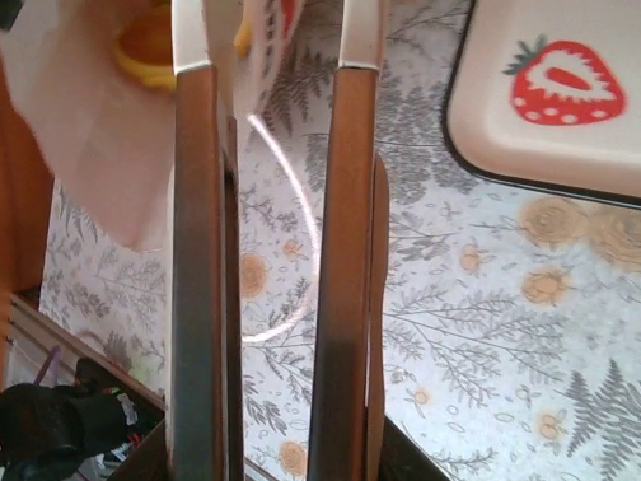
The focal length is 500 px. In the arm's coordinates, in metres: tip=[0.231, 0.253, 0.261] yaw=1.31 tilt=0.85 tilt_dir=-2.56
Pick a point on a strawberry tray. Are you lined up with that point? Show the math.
Strawberry tray: pixel (566, 85)
Going straight down, the gripper lands at: (272, 433)
Error right in the image ~ 0.014 m
Error up in the image ~ 0.141 m
Image right, in the arm's axes = (cos(yaw), sin(yaw)) = (cos(1.31), sin(1.31)) = (0.258, 0.966)
Image up, in the arm's axes = (-sin(yaw), cos(yaw)) = (-0.966, 0.258)
Move = error right * image right + error up * image up = 0.014 * (0.258, 0.966) + 0.141 * (-0.966, 0.258) = (-0.133, 0.050) m
Goal = tip + move = (0.231, 0.253) + (-0.133, 0.050) = (0.098, 0.303) m
Distance to move = sqrt((-0.133)**2 + 0.050**2) = 0.142 m
Lined up (within 0.02 m)? 0.142 >= 0.02, so no
